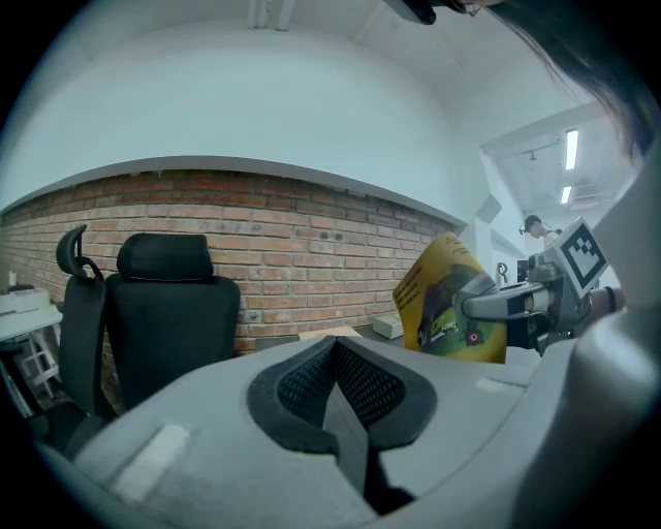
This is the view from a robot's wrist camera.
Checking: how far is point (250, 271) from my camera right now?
Its depth is about 56.8 centimeters.
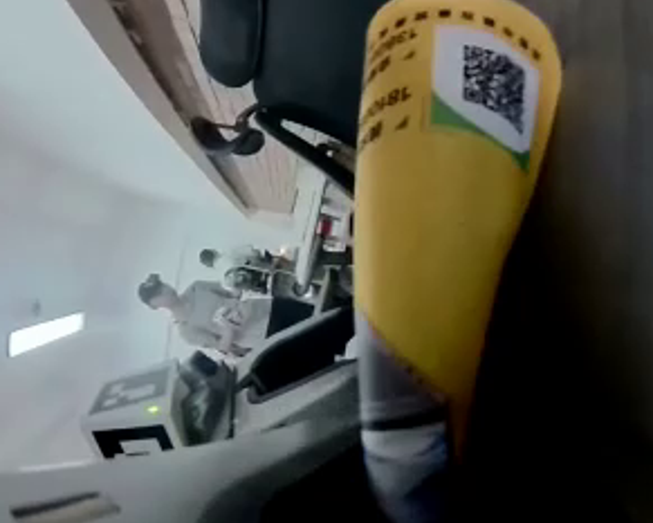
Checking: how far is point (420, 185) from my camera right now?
Its depth is about 9.0 centimeters.
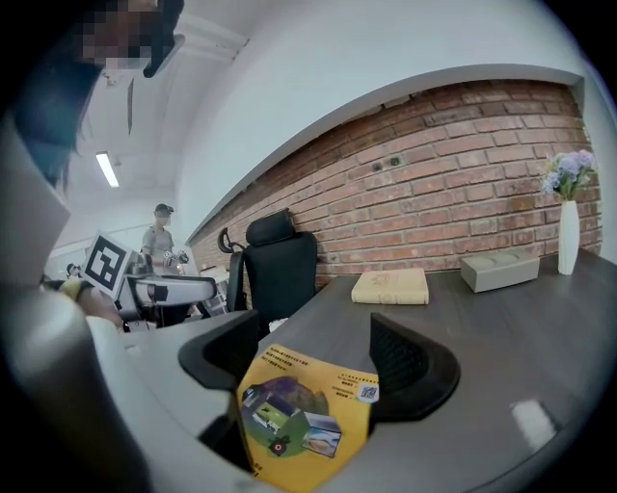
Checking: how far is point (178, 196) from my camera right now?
Its depth is about 234.8 centimeters.
